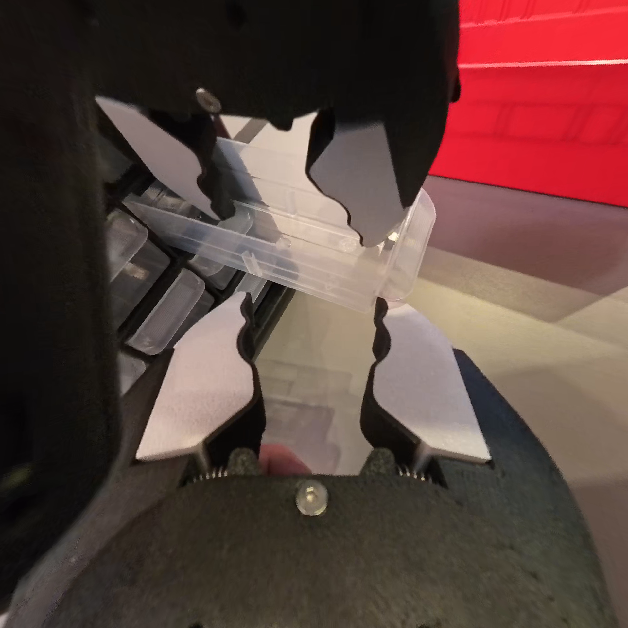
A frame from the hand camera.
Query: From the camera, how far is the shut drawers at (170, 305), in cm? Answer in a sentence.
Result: From the viewpoint of this photo, the shut drawers at (170, 305) is 16.1 centimeters away.
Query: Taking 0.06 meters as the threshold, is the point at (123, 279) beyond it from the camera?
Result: Yes.
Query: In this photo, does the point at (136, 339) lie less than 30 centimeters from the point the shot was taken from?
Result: Yes.
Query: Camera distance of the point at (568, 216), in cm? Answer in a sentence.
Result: Looking through the camera, the point at (568, 216) is about 22.5 centimeters away.
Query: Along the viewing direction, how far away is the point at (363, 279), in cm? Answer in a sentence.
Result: The range from the camera to the point at (363, 279) is 11.3 centimeters.
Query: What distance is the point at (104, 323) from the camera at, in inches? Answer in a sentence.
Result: The distance from the camera to the point at (104, 323) is 1.5 inches.
